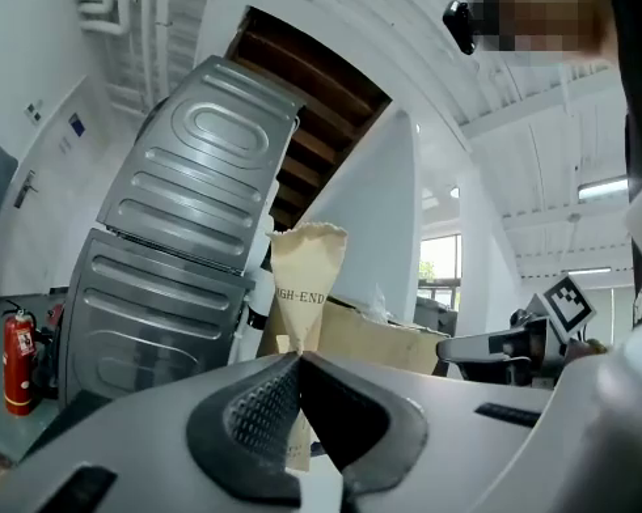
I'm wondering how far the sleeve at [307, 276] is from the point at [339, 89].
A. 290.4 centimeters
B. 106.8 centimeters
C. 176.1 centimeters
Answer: C
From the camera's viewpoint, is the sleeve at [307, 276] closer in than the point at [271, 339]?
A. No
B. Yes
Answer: B
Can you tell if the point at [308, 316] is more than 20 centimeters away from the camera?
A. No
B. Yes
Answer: A
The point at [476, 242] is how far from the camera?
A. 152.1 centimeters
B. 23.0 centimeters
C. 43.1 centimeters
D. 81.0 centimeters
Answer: A
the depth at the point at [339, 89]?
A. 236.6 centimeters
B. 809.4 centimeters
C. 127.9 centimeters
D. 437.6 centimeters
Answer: C
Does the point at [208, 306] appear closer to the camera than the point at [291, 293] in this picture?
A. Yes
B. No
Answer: B
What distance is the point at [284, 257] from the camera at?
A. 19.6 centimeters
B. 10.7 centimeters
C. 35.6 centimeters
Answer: B
